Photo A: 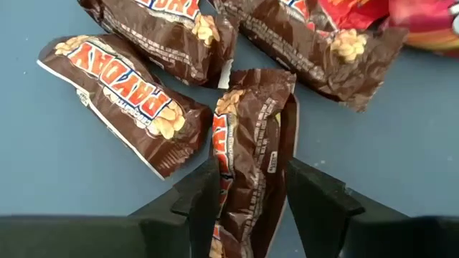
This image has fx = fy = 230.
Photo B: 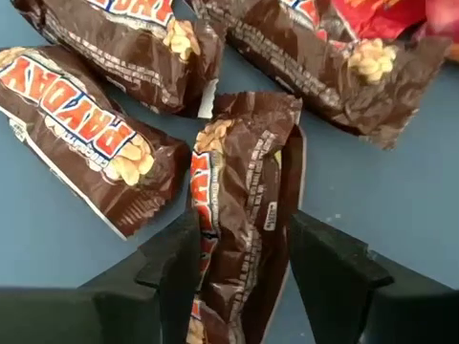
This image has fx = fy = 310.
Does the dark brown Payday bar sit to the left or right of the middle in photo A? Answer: left
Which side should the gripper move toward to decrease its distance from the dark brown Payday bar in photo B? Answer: left
